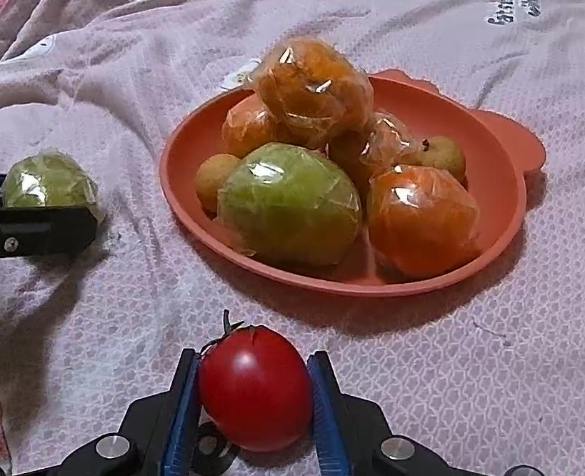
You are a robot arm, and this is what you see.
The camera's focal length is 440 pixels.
[INFO] lens-to-point <578, 412> distance: 10.3 cm
[INFO] lens-to-point <349, 214> distance: 14.8 cm
[INFO] lens-to-point <325, 252> distance: 15.1 cm
[INFO] lens-to-point <192, 68> distance: 25.7 cm
[INFO] lens-to-point <15, 260> distance: 16.7 cm
[INFO] lens-to-point <409, 206> distance: 13.5 cm
[INFO] point <108, 389> camera depth: 13.0 cm
[INFO] dist point <349, 214> to point <578, 412>: 10.0 cm
